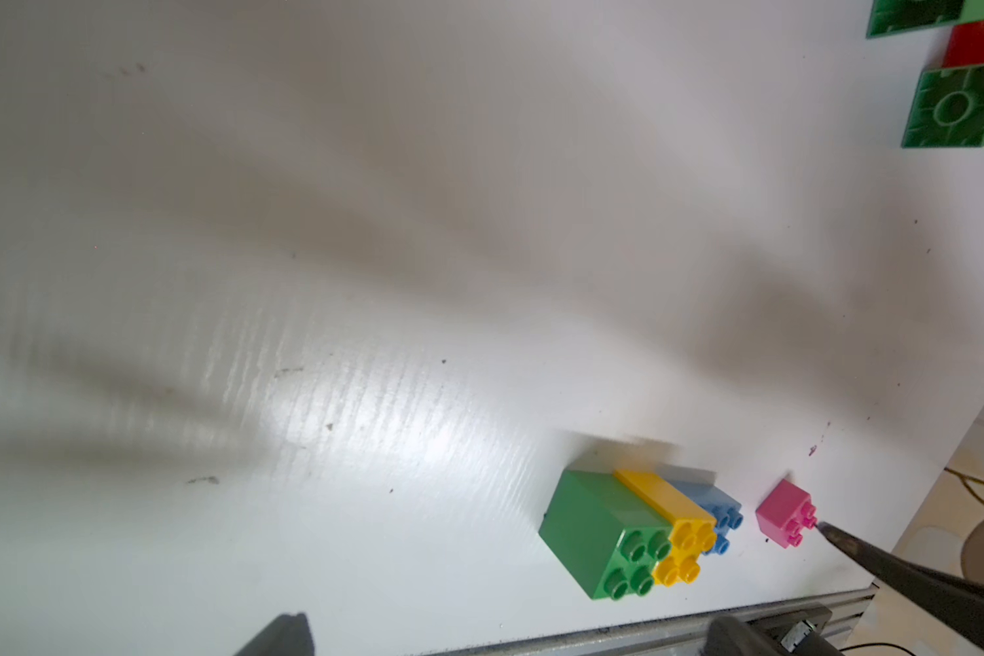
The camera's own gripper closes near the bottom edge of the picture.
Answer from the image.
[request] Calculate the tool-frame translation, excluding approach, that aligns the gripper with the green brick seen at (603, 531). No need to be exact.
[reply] 4 cm right and 3 cm down
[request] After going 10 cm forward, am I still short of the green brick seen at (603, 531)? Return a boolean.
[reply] false
